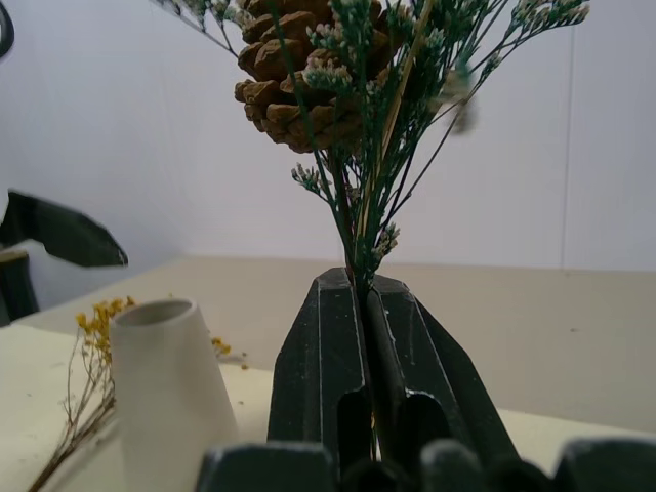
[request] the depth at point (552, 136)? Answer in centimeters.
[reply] 58.7 centimeters or so.
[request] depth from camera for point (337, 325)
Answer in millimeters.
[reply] It's 69 millimeters away.
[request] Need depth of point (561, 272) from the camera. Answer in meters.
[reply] Depth: 0.638 meters.
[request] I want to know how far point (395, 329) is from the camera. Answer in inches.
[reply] About 2.7 inches from the camera.
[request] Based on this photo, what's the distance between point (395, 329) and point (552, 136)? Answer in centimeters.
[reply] Somewhere around 63.3 centimeters.
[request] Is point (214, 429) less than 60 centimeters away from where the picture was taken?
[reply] yes
